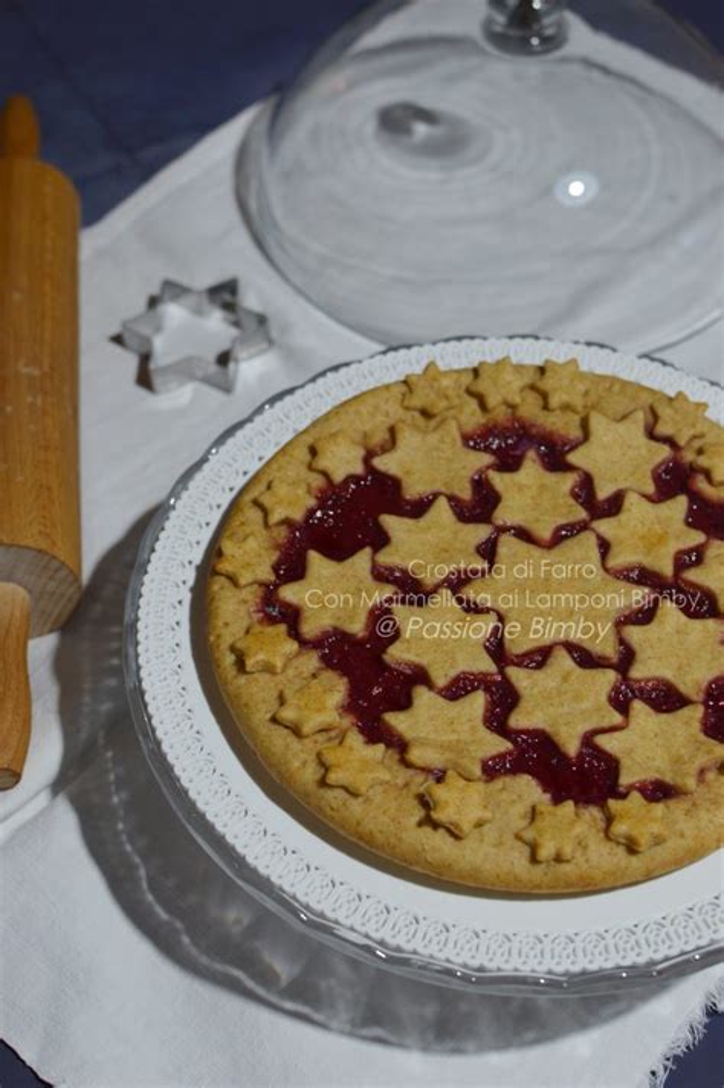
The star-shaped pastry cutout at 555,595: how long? 7 centimeters
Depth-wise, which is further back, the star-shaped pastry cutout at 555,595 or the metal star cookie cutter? the metal star cookie cutter
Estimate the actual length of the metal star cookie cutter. 8 centimeters
